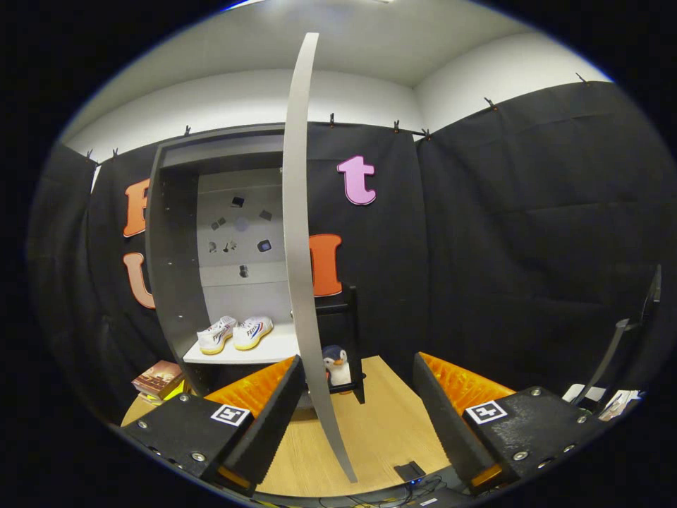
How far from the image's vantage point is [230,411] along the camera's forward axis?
6.6 centimetres

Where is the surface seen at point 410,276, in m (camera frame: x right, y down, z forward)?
(0.347, 0.123, 1.083)

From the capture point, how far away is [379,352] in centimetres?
106.8

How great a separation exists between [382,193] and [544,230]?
746mm

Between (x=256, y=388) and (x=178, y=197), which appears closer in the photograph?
(x=256, y=388)

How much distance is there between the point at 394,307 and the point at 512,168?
0.912 metres

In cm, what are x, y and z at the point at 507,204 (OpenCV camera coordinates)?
(65.9, -23.5, 71.9)

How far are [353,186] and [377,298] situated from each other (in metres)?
0.616

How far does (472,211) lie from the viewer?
0.887 m

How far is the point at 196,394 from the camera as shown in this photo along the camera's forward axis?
1.350 ft

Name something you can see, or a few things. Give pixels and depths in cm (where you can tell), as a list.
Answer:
- grey back panel (240,240): 72.4 cm
- thin dark stand (608,358)
- small black box (409,470)
- shoe cabinet (175,267): 51.3 cm
- small penguin toy (336,365)
- pale shelf (271,351): 51.1 cm

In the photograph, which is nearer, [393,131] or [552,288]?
[552,288]

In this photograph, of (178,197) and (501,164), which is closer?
(178,197)

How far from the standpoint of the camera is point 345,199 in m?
1.030

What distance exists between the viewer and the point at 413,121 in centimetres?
152.6

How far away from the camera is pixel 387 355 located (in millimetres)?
1076

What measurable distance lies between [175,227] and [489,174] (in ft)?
3.788

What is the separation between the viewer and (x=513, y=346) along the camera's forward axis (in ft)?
2.229
